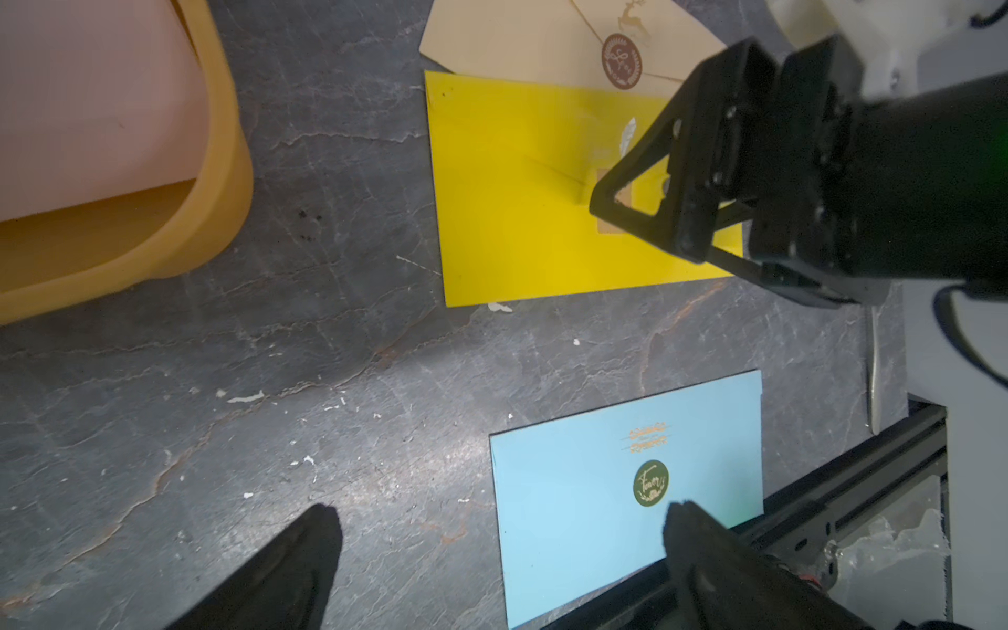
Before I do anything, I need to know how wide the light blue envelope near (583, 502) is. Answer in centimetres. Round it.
approximately 11 centimetres
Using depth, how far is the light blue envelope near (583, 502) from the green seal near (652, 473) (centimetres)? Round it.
approximately 6 centimetres
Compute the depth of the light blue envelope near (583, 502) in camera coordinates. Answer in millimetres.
approximately 222 millimetres
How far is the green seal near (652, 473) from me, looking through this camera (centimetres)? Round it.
approximately 24 centimetres
